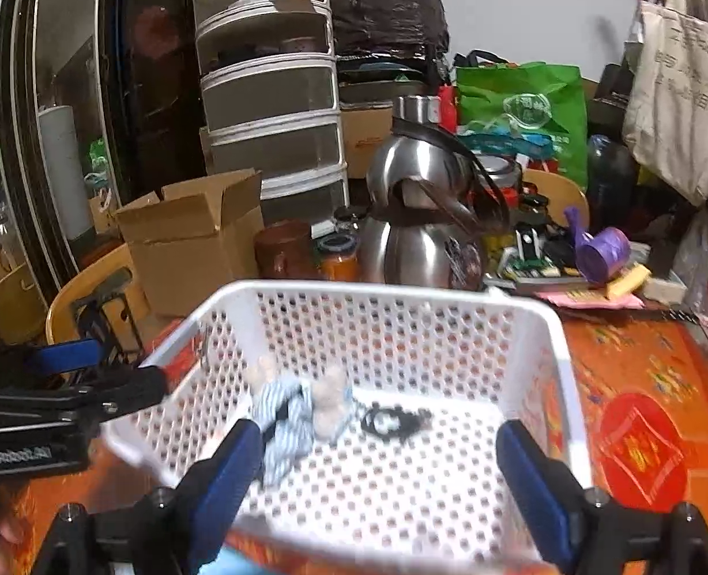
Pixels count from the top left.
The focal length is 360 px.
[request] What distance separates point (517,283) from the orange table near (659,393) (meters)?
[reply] Around 0.241m.
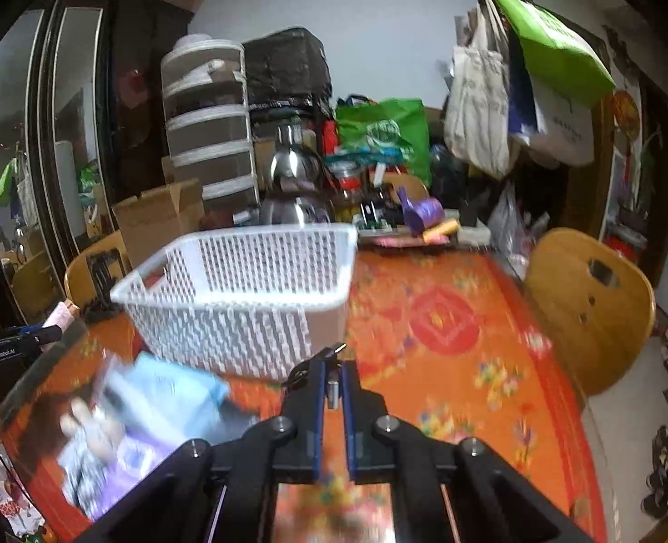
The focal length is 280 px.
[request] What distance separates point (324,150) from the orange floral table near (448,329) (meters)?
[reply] Around 0.943m.
